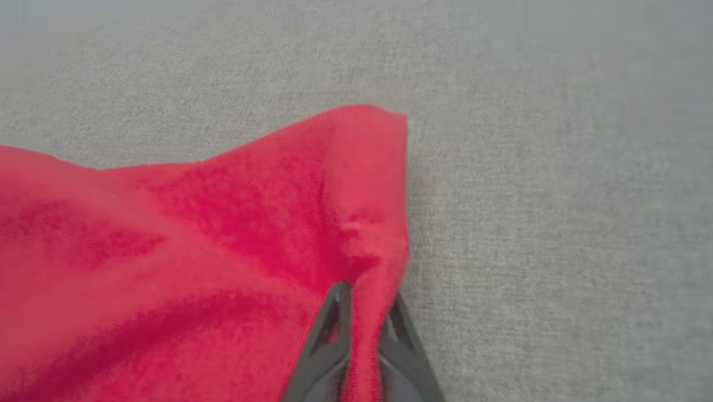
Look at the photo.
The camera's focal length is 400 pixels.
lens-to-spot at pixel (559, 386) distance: 3.6 inches.
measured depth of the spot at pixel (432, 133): 6.0 inches.
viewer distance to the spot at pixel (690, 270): 4.0 inches.
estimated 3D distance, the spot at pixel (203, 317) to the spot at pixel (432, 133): 4.0 inches.
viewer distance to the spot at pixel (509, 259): 4.4 inches.
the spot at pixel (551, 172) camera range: 5.2 inches.
